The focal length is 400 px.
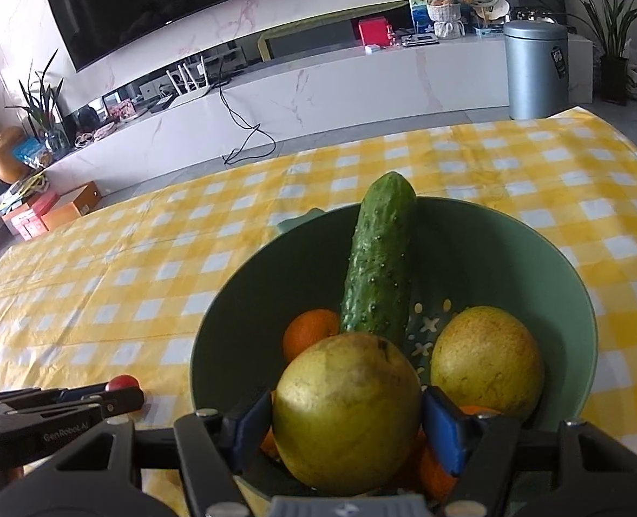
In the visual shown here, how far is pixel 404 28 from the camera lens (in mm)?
1611

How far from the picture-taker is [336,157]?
51.4 cm

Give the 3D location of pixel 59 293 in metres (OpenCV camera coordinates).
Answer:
(-0.355, 0.038, 0.471)

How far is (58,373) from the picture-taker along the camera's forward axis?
1.124 ft

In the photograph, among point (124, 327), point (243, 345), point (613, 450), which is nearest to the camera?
point (613, 450)

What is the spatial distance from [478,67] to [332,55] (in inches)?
24.36

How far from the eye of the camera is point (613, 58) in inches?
51.07

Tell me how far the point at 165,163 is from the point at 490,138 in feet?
5.652

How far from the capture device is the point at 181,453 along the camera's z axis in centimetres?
7.4

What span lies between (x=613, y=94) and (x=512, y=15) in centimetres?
58.7

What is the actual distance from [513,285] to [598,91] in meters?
1.851

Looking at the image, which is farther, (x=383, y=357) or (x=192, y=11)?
(x=192, y=11)

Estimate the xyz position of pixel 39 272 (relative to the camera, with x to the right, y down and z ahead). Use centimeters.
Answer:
(-45.6, 1.0, 54.8)

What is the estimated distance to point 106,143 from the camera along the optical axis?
180.6 centimetres

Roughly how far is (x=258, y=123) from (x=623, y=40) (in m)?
1.718

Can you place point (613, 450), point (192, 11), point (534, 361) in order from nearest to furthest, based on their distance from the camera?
point (613, 450) < point (534, 361) < point (192, 11)

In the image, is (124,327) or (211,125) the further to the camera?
(211,125)

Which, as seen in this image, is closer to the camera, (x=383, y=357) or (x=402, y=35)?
(x=383, y=357)

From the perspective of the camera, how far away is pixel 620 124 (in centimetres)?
124.8

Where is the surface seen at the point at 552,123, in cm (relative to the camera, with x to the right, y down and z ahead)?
(31.1, -19.3, 46.3)

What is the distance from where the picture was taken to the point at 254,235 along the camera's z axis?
1.368ft

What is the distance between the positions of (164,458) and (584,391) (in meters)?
0.143

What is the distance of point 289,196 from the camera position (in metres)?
0.465
